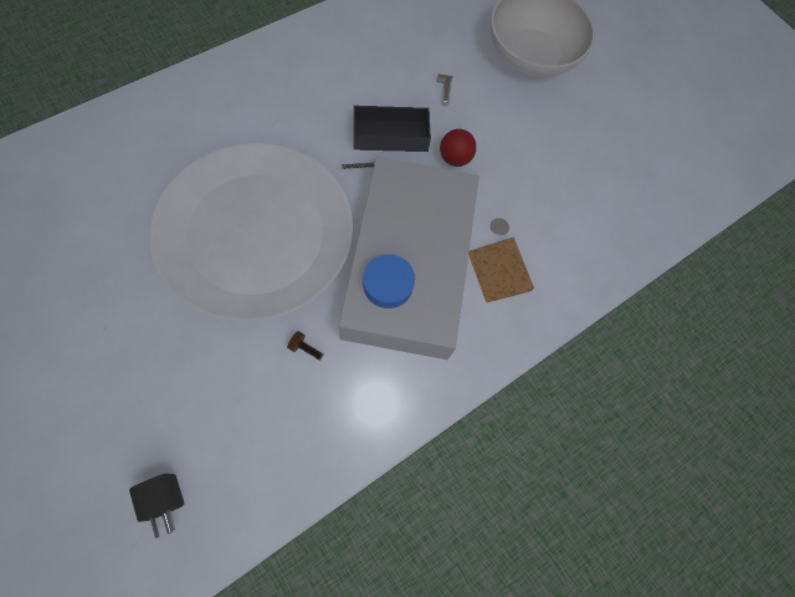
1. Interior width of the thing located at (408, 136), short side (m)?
0.037 metres
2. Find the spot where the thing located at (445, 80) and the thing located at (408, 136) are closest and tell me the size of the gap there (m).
0.029 metres
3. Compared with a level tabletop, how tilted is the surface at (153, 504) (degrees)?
1°
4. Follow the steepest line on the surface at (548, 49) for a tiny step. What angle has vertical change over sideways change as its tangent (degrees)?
0°
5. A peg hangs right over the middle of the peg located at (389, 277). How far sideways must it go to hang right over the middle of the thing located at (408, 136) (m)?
0.197 metres
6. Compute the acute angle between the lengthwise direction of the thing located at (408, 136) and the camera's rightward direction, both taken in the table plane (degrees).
1°
